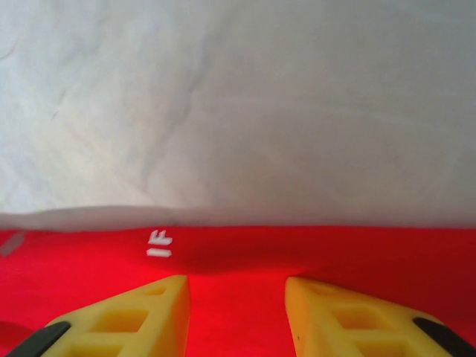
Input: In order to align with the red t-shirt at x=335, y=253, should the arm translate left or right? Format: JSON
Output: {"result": "right"}
